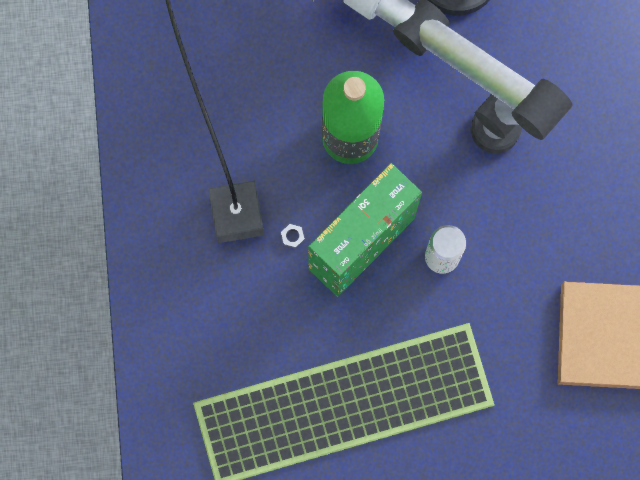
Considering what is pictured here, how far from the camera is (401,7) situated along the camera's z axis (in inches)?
116.62

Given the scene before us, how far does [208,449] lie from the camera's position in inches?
116.87

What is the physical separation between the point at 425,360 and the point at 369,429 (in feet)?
0.44

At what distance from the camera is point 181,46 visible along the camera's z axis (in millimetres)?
2883

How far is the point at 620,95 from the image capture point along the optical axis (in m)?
3.08

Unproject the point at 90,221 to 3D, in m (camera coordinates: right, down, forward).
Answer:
(-0.462, -0.037, 3.993)

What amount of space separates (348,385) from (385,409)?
0.07 m

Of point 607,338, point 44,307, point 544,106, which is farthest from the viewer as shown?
point 44,307

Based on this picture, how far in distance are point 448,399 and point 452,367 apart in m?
0.05

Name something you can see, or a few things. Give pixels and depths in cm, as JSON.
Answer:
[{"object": "nut", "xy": [298, 231], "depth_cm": 302.1}, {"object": "box", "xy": [364, 229], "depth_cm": 281.8}]

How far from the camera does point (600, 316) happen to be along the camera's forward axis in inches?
117.26

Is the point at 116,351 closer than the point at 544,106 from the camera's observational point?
No

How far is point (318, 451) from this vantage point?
2969 millimetres

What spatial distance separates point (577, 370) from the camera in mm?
2965

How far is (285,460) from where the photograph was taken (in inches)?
116.78

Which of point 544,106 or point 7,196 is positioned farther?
point 7,196

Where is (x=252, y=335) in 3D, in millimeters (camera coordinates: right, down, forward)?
(-102, 145, 3011)

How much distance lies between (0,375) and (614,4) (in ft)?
4.99
